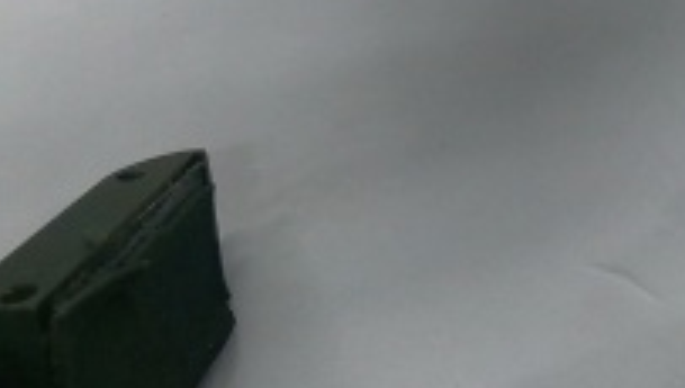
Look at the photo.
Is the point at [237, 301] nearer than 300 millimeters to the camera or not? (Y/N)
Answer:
Y
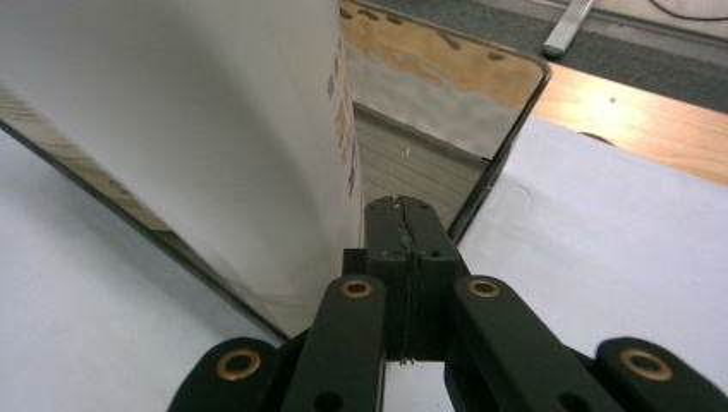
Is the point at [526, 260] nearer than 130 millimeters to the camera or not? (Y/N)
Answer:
N
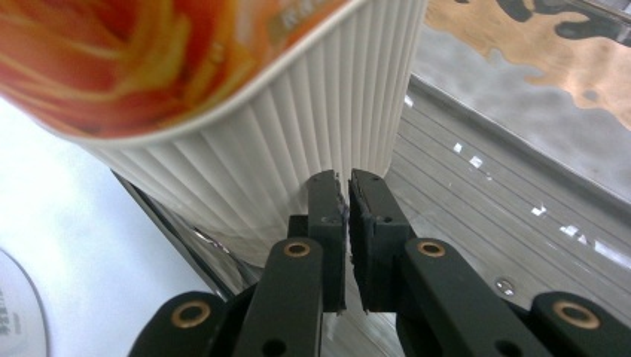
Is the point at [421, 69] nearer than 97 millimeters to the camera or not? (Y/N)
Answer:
N
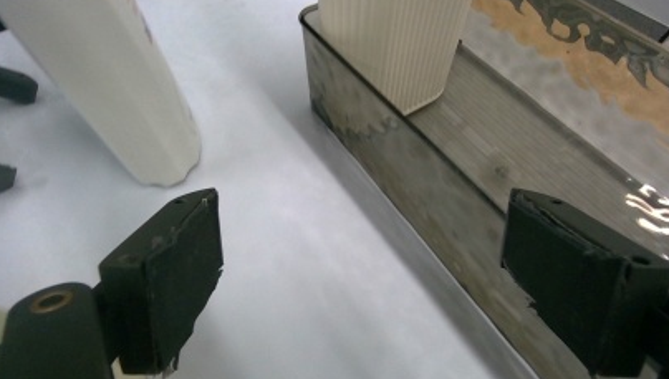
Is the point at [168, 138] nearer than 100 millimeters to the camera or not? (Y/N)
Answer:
N
